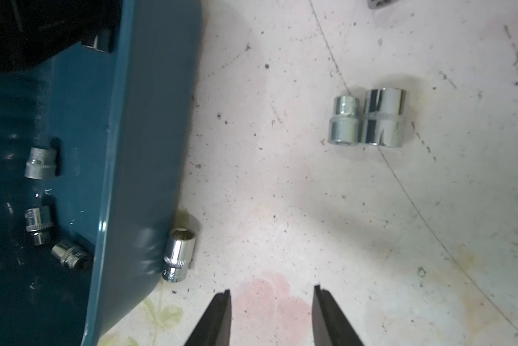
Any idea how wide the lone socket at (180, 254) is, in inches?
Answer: 0.7 inches
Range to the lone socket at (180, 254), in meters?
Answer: 0.161 meters
